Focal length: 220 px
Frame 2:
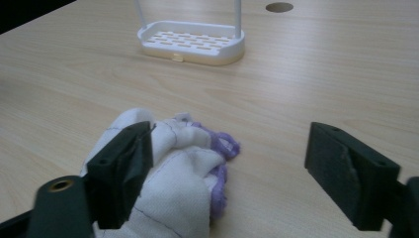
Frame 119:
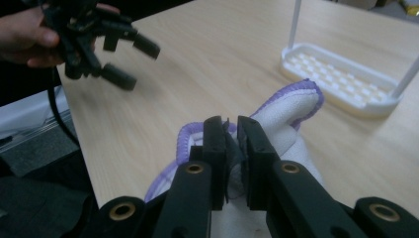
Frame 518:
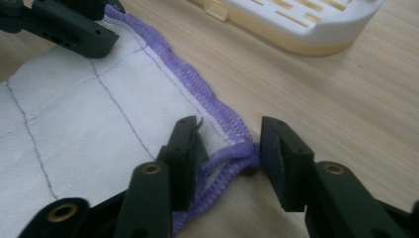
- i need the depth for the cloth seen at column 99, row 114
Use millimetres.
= 102
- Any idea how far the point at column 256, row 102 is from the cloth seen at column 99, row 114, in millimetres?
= 83
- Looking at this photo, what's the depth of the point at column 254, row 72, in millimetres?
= 132
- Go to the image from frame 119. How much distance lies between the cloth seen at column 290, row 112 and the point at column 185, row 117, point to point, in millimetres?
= 187
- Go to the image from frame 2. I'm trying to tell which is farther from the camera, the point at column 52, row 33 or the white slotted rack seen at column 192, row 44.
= point at column 52, row 33
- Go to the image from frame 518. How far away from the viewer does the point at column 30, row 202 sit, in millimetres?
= 87
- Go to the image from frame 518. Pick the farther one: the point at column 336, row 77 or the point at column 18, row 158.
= point at column 336, row 77
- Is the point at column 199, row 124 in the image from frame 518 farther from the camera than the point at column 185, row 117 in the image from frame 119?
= nope
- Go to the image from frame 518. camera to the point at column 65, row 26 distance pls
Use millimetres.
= 117
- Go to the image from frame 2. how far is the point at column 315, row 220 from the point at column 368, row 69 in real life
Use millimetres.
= 195
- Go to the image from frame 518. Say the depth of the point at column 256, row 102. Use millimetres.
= 124
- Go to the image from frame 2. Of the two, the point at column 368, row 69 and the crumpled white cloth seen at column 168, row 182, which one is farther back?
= point at column 368, row 69
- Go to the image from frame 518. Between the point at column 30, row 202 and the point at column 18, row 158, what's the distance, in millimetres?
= 22
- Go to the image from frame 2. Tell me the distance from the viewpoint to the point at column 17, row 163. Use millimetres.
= 211
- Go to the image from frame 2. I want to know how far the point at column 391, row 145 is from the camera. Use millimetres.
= 175
